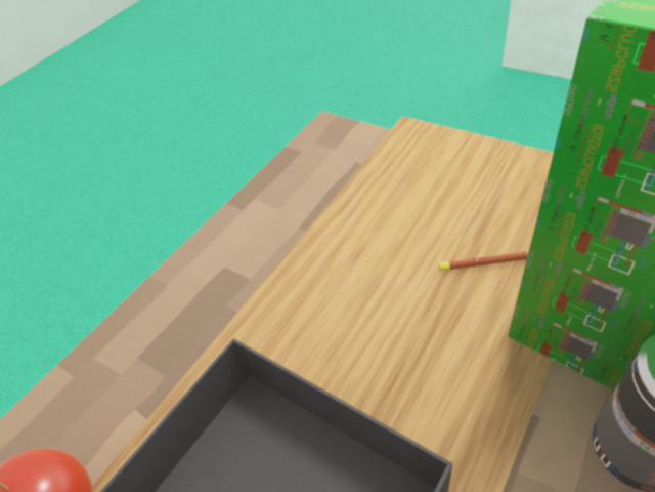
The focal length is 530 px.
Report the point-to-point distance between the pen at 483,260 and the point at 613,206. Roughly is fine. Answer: 9 inches
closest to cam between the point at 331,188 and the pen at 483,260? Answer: the pen at 483,260
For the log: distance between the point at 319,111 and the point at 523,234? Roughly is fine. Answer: 76 inches
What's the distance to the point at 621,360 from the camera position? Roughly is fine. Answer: 16 inches
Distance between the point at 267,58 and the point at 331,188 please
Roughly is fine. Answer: 92 inches
